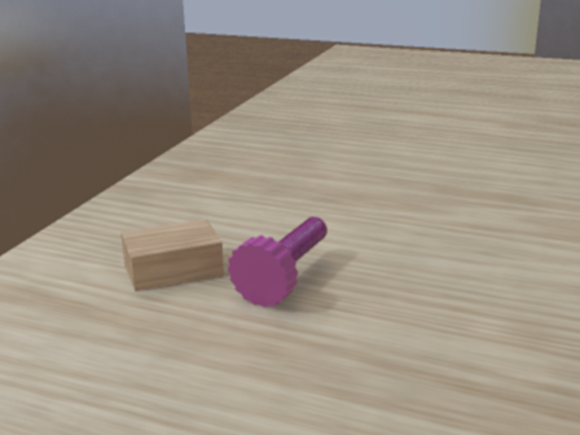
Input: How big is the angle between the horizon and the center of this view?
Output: 24°
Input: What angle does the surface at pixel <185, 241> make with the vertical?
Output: 88°
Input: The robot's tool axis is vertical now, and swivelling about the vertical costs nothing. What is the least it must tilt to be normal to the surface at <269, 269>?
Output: 90°
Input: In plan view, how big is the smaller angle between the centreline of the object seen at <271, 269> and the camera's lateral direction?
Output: 61°
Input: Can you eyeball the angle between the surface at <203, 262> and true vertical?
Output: 0°
